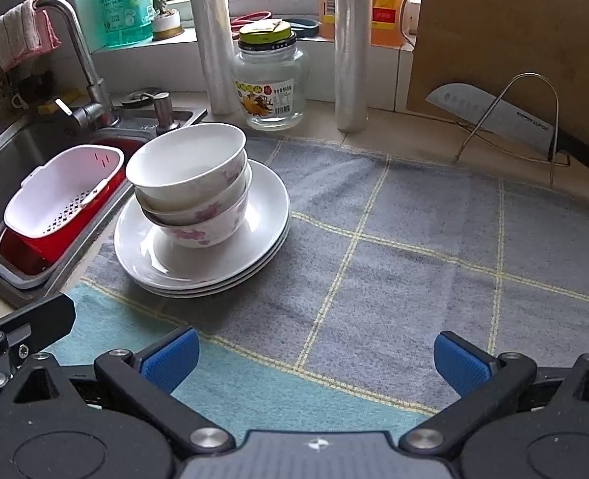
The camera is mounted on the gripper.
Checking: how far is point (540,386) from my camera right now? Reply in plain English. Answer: The depth of point (540,386) is 7.0cm.
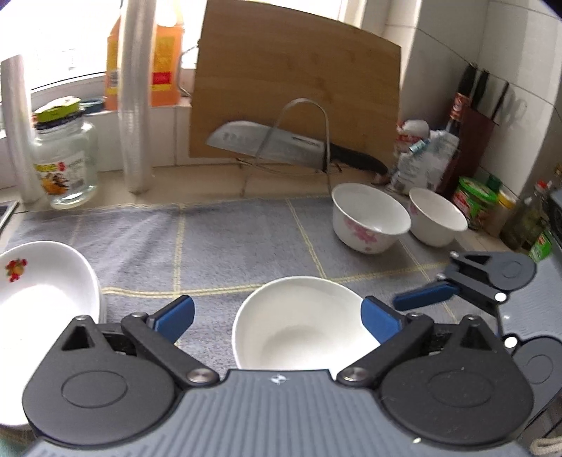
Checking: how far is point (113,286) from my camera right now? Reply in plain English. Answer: The depth of point (113,286) is 21.0cm.
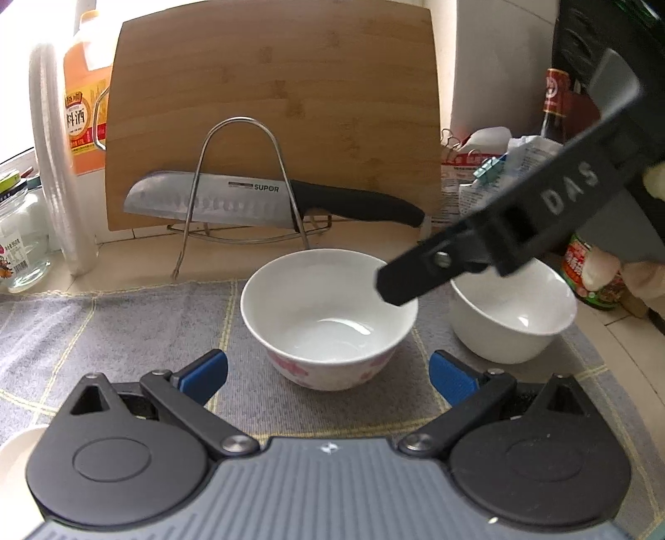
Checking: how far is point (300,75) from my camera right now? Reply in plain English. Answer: The depth of point (300,75) is 25.0cm.
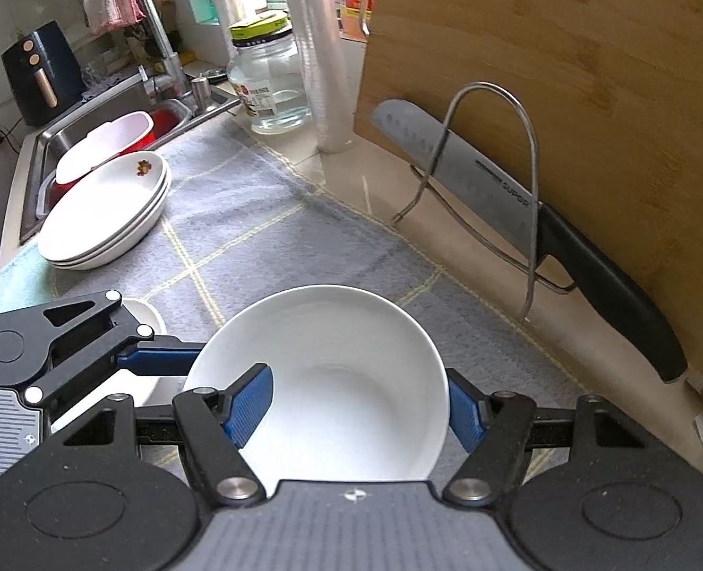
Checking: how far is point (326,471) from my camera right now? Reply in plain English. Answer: The depth of point (326,471) is 14.0cm.
